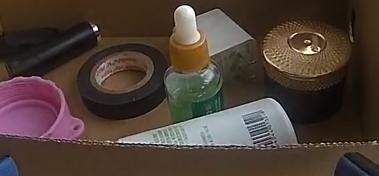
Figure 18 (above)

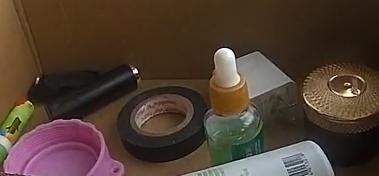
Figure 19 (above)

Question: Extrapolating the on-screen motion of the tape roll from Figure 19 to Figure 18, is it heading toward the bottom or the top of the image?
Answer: the top

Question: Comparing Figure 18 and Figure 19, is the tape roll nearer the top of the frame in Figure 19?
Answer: no

